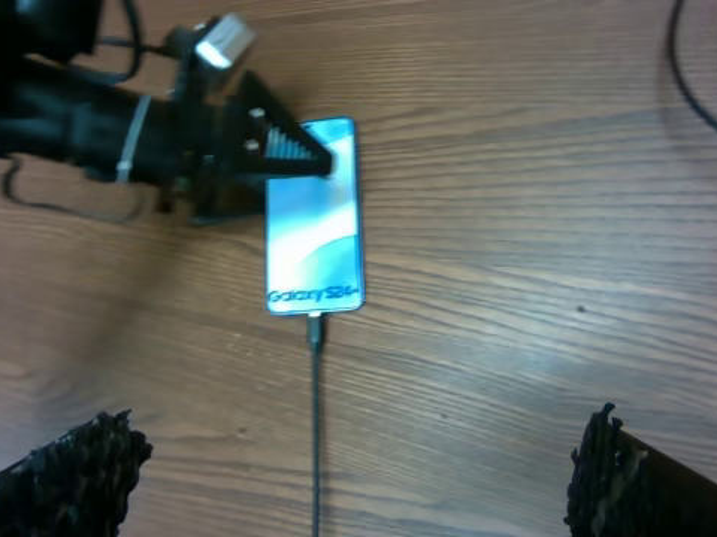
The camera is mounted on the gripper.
The phone at (314, 228) appears at a camera distance of 38.7 centimeters.
The TCP must translate sideways to align with the phone at (314, 228), by 3.9 centimeters to the left.
